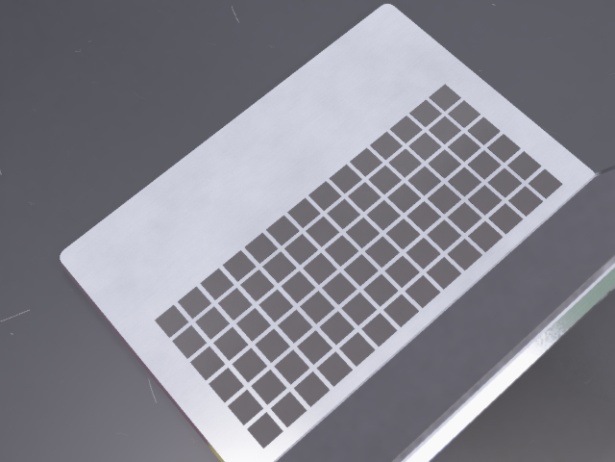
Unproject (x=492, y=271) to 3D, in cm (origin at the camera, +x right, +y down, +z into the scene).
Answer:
(11.6, 2.6, 56.1)

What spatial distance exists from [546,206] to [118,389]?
30.5 centimetres

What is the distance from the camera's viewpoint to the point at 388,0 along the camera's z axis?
692 mm

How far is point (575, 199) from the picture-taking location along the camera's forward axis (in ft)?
1.881

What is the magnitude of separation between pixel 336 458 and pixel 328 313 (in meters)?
0.150

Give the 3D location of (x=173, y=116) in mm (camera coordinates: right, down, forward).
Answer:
(-99, -84, 662)

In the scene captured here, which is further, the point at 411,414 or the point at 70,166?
the point at 70,166

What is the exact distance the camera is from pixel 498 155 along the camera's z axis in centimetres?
61.3

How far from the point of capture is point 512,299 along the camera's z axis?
18.16 inches

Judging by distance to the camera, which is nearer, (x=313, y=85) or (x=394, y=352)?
(x=394, y=352)

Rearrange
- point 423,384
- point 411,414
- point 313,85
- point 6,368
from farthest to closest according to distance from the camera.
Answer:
1. point 313,85
2. point 6,368
3. point 423,384
4. point 411,414

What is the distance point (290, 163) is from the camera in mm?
625

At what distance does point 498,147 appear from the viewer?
2.021 ft

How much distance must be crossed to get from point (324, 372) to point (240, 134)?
18.5 cm

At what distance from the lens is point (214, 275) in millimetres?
592

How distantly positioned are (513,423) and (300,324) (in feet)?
0.476

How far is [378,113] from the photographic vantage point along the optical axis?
2.088 feet

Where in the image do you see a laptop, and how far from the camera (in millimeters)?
[354, 257], 591 millimeters
